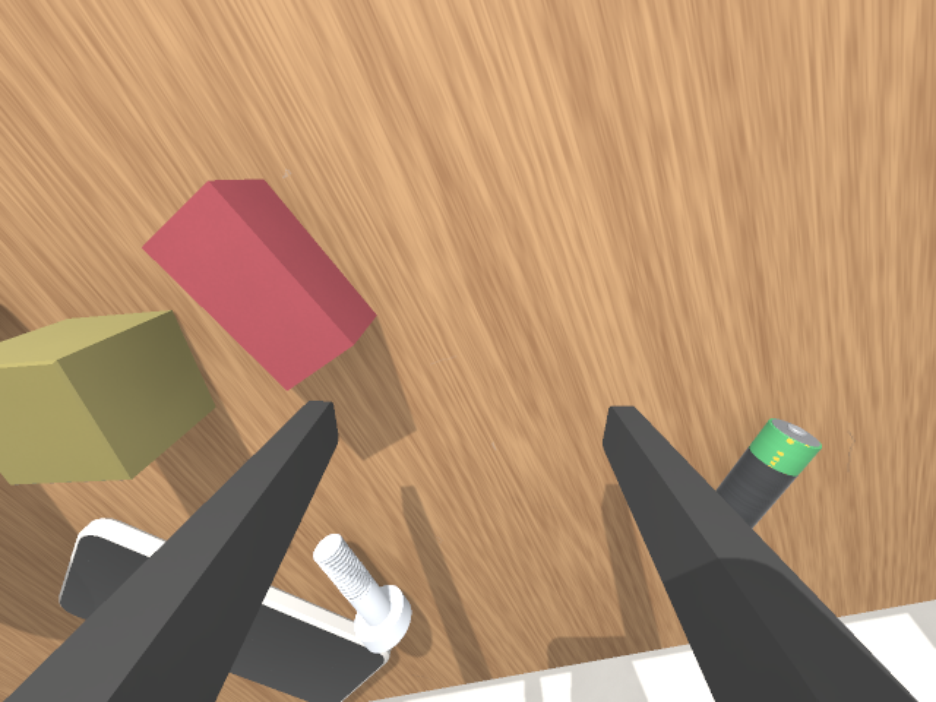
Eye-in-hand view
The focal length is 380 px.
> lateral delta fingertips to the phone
0.092 m left.
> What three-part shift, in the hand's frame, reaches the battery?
0.093 m right, then 0.025 m down, then 0.012 m forward.
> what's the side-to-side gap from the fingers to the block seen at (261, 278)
0.050 m left.
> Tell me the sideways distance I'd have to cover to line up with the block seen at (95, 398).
0.093 m left.
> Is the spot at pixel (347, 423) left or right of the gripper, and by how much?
0.044 m left.
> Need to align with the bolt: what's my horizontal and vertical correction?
0.042 m left, then 0.093 m down.
